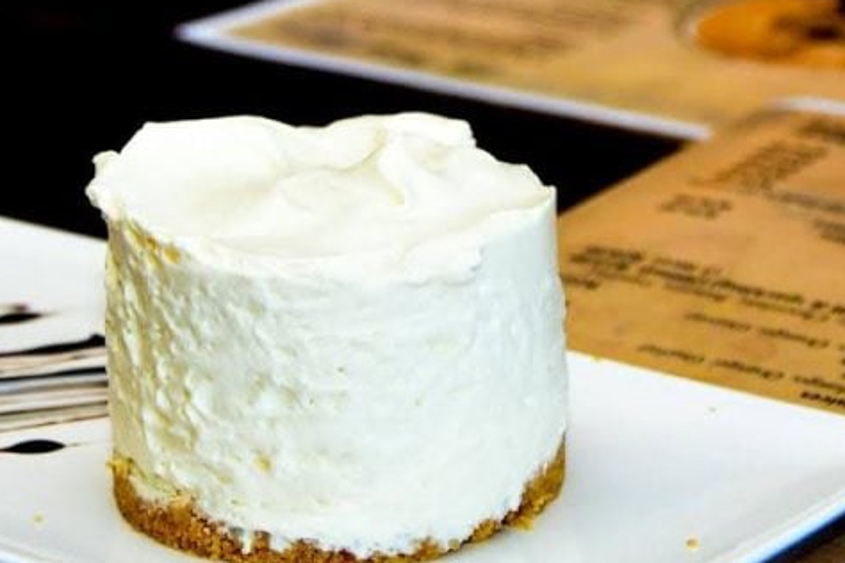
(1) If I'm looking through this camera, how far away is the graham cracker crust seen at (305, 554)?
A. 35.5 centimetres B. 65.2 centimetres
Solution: B
